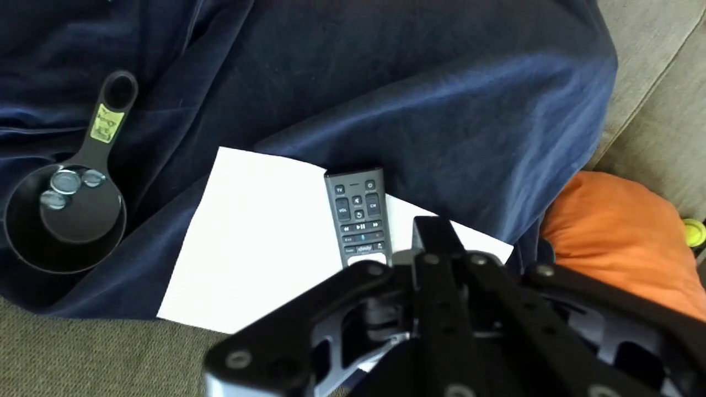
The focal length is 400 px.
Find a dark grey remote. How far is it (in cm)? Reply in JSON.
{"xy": [354, 188], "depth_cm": 34.8}
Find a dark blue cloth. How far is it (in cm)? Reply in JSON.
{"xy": [449, 90], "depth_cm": 35.2}
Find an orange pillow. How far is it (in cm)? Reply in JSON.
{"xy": [614, 226], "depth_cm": 64.9}
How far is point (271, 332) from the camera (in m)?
0.094
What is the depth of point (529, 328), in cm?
8.9
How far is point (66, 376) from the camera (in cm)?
34.7
